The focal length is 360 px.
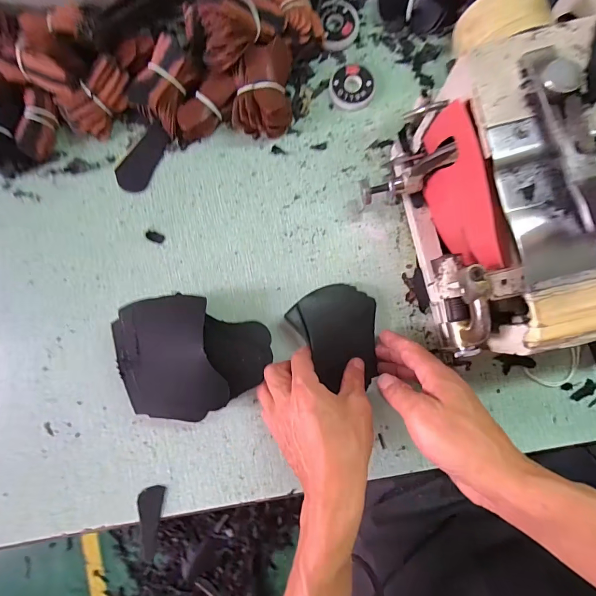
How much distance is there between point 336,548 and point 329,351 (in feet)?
0.517

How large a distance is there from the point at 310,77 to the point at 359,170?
0.385 ft

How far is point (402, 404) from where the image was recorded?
28.1cm

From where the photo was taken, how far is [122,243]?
396 mm

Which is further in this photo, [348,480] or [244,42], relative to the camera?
[244,42]

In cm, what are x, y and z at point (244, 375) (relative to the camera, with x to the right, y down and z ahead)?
(-5.2, 7.4, 35.1)

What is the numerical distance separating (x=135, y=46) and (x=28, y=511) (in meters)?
0.487

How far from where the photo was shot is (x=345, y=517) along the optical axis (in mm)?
261

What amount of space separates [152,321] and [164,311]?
0.050 ft

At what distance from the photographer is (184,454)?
37.9 centimetres

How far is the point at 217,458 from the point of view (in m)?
0.378

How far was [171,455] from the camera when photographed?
38.0cm

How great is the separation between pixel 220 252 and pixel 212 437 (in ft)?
0.643

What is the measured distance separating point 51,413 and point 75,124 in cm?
30.2

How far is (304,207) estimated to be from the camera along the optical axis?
39.5cm

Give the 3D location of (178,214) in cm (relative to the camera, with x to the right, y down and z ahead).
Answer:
(-13.1, -9.2, 39.7)

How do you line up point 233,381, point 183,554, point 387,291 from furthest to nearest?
point 183,554 > point 387,291 > point 233,381

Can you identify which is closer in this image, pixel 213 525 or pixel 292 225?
pixel 292 225

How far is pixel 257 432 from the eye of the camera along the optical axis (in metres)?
0.381

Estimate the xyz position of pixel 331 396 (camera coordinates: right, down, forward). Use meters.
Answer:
(0.028, 0.082, 0.303)

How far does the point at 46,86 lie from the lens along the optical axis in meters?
0.362

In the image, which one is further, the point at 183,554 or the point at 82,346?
the point at 183,554

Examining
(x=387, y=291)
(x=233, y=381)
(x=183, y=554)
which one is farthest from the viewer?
(x=183, y=554)
